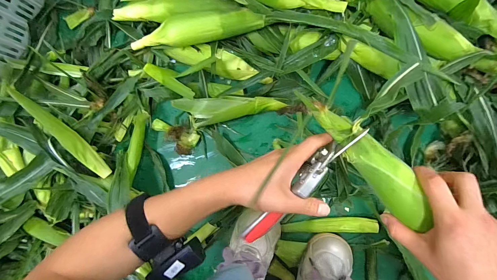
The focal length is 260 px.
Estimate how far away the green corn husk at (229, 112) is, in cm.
54.2
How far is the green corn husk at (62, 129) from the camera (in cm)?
50.7
